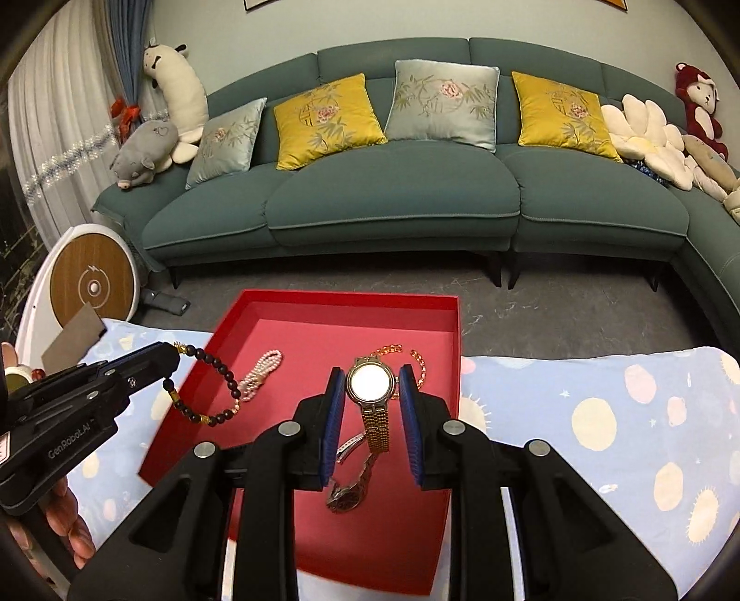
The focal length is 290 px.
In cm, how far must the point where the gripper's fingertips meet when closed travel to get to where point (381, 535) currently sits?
13.3

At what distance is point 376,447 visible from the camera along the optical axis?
158 millimetres

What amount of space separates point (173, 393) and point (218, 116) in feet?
4.920

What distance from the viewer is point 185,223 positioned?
2.771ft

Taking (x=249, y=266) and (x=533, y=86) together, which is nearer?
(x=533, y=86)

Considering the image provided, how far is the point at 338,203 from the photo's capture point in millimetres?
703

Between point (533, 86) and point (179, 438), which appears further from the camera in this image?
point (533, 86)

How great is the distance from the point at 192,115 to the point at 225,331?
164.6cm

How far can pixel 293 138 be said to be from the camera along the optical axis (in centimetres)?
93.4

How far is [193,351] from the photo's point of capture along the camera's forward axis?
15.1 centimetres

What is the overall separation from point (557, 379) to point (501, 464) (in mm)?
202

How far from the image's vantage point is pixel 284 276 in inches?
43.29

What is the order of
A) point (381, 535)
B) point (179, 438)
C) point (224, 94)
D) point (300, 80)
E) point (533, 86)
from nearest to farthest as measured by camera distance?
point (381, 535), point (179, 438), point (533, 86), point (300, 80), point (224, 94)

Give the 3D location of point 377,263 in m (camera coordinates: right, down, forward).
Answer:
(0.027, -0.136, 1.059)

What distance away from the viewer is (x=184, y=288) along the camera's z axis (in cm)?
118.5

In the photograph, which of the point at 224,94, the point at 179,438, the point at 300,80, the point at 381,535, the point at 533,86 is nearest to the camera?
the point at 381,535

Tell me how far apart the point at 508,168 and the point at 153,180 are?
1444 millimetres

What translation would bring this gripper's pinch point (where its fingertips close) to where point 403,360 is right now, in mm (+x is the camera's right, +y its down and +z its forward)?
(31, 21, 136)

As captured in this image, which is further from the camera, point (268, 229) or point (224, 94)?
point (224, 94)

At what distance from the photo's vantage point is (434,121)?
84.2 cm

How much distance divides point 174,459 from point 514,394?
31.8 centimetres

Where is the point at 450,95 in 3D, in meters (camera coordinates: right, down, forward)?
(0.281, -0.722, 0.786)

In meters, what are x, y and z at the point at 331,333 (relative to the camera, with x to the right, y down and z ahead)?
(-0.042, 0.036, 0.306)

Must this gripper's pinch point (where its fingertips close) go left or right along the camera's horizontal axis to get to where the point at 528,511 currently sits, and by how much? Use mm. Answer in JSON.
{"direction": "right", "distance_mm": 40}

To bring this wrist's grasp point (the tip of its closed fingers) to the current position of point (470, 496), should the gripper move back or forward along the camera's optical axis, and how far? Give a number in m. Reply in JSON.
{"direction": "back", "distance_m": 0.078}

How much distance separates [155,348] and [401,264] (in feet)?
3.099

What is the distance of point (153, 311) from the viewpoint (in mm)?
1092
